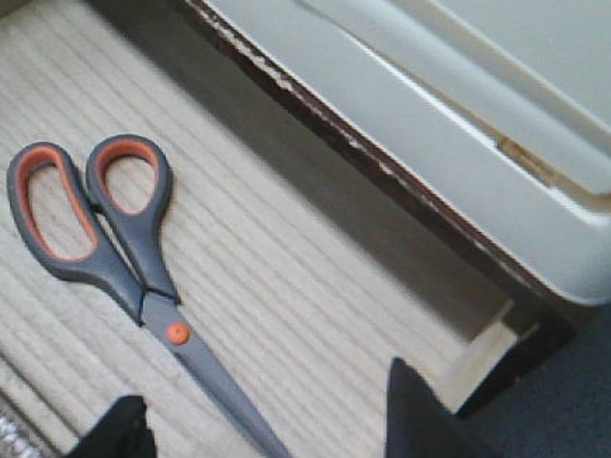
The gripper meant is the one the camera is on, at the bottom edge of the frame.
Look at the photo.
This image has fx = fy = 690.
Prompt: The distance from the gripper fingertips to the scissors near (145,292) is what? Give it in centimetres.
Response: 20.3 centimetres

